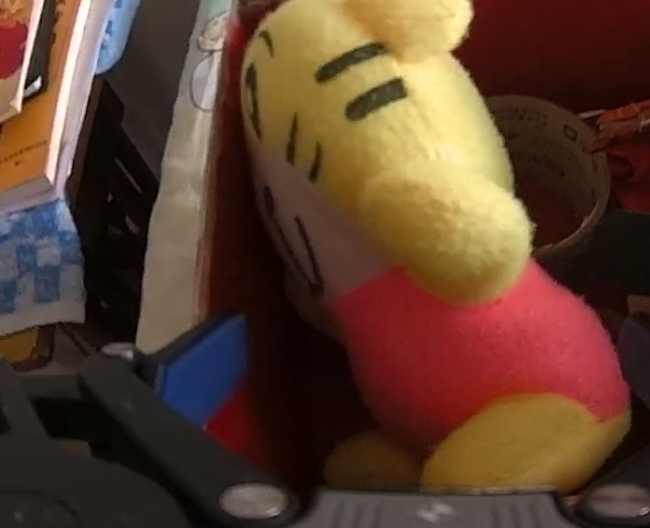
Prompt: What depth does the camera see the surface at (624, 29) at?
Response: Its depth is about 23.0 centimetres.

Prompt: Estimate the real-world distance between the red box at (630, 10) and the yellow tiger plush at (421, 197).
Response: Around 15.7 centimetres.

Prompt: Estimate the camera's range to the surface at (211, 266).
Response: 17.2 centimetres.

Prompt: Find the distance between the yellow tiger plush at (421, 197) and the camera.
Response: Close to 14.1 centimetres.

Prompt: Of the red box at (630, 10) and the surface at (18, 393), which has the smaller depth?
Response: It looks like the surface at (18, 393) is nearer.

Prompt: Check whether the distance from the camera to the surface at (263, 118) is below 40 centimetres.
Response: yes

